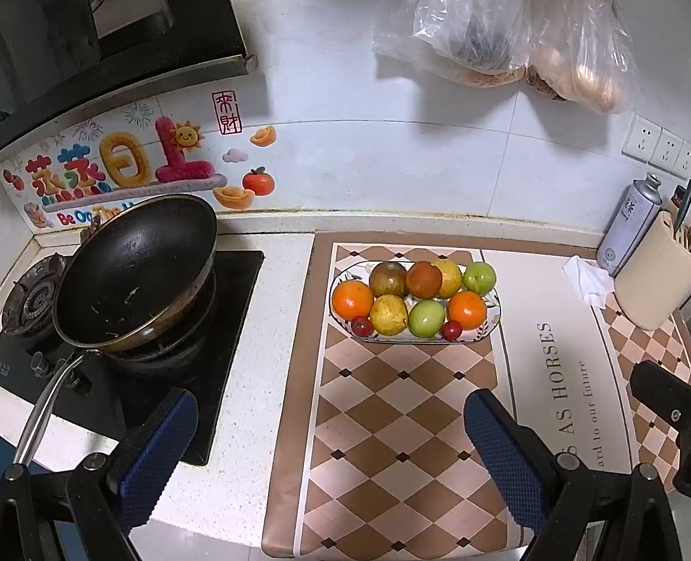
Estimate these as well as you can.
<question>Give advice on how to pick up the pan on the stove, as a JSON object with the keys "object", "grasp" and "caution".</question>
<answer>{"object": "pan", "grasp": "hold it firmly by the long metal handle", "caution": "it may be hot, so keep it steady and avoid touching the bowl"}</answer>
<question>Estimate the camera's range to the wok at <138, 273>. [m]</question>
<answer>0.509</answer>
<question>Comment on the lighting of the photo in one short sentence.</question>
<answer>The scene is evenly and brightly lit, with soft shadows on the wall under the hanging bags.</answer>
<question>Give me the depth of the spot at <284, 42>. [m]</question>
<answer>0.385</answer>
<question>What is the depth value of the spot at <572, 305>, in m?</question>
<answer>0.517</answer>
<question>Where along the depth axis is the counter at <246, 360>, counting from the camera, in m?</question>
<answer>0.474</answer>
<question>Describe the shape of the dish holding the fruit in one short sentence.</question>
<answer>The dish is a shallow, elongated oval.</answer>
